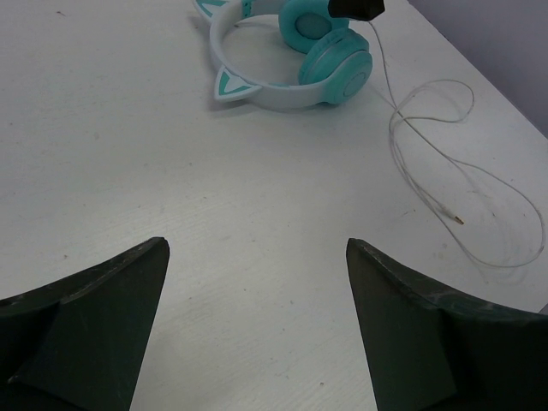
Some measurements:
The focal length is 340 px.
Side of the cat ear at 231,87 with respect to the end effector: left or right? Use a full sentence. With the gripper as reference, the cat ear at 231,87 sits to the left.
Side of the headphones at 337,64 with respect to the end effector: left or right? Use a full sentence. With the gripper as reference, the headphones at 337,64 sits to the right.
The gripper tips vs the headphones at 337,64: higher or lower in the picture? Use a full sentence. In the picture, the gripper tips appear lower than the headphones at 337,64.
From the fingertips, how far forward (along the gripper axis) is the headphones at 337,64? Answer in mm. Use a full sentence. Counting only the direction the gripper points, the headphones at 337,64 is ahead of the jaw tips by 269mm.
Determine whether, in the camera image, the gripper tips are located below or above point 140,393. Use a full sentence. The gripper tips appear above point 140,393 in the camera image.
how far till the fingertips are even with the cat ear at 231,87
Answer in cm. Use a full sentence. The along-axis distance from the fingertips to the cat ear at 231,87 works out to 24.1cm.
